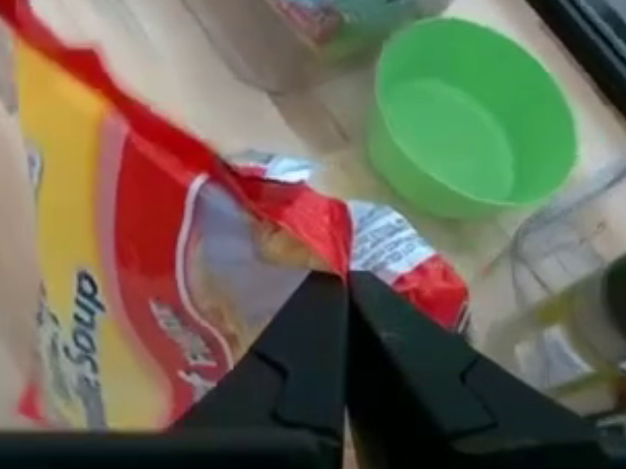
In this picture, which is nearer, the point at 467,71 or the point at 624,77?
the point at 467,71

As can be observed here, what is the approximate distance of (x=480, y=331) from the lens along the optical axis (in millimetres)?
355

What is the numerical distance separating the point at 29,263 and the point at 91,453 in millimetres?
287

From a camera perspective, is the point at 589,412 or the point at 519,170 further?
the point at 519,170

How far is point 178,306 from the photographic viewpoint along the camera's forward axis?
118 mm

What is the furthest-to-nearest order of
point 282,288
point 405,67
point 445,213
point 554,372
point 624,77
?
point 624,77 → point 405,67 → point 445,213 → point 554,372 → point 282,288

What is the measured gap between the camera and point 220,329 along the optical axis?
116 mm

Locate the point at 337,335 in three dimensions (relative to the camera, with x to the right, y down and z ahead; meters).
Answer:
(0.003, 0.012, 0.080)

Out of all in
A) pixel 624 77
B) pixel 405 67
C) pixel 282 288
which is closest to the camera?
pixel 282 288

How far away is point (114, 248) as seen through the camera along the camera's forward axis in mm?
122

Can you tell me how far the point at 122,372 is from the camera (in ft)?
0.452

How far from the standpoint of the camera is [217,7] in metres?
0.390

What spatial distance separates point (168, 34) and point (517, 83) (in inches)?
8.13

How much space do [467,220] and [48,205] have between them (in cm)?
29.0

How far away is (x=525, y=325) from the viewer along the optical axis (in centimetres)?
32.3

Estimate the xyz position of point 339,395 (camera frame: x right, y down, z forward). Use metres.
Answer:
(0.003, 0.016, 0.067)

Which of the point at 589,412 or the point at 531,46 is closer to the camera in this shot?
the point at 589,412

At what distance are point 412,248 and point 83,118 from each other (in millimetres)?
62

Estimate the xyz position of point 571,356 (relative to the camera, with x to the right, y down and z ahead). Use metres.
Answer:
(0.110, 0.052, 0.296)

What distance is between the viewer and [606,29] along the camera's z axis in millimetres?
463

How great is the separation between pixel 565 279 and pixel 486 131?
99 mm

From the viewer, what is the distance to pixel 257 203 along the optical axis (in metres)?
0.103

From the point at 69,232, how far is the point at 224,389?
7.4cm
